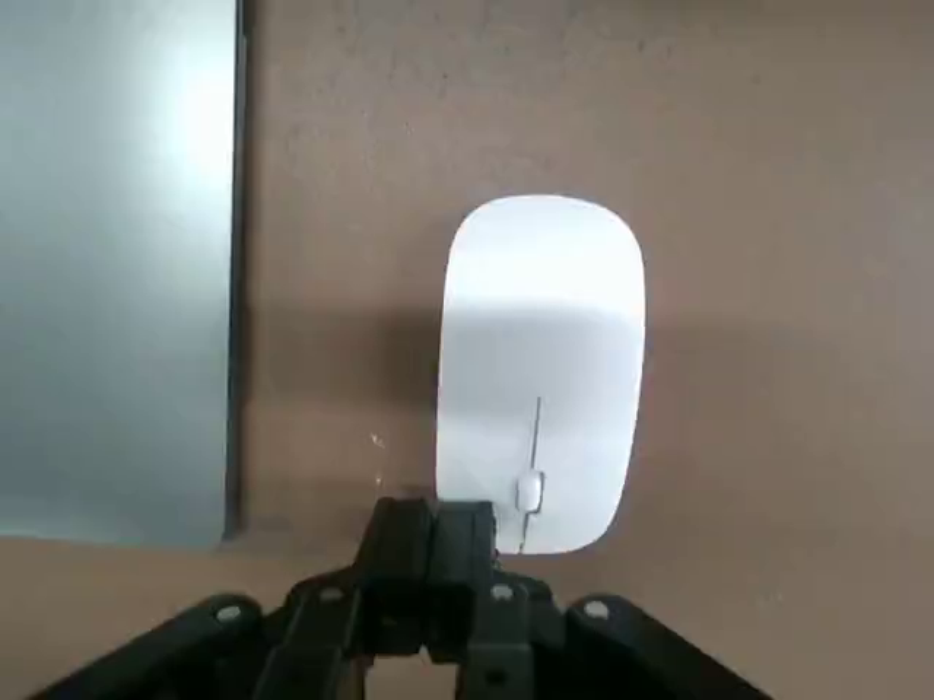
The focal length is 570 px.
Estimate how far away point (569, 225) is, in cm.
16.3
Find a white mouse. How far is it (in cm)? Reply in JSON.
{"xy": [543, 317], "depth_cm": 16.2}
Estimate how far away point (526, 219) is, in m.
0.162
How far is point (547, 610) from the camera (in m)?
0.101
